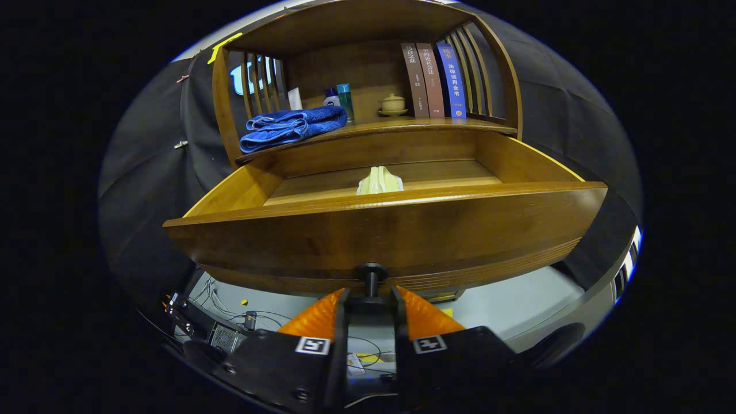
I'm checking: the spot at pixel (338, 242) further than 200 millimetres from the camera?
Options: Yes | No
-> No
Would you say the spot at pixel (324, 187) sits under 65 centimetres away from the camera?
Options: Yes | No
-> Yes
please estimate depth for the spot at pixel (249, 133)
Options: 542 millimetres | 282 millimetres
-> 282 millimetres
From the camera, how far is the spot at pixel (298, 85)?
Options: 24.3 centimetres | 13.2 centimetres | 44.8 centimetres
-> 44.8 centimetres
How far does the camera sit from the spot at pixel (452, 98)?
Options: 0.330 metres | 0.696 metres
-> 0.330 metres
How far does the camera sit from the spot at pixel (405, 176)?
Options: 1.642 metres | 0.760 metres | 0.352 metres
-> 0.352 metres
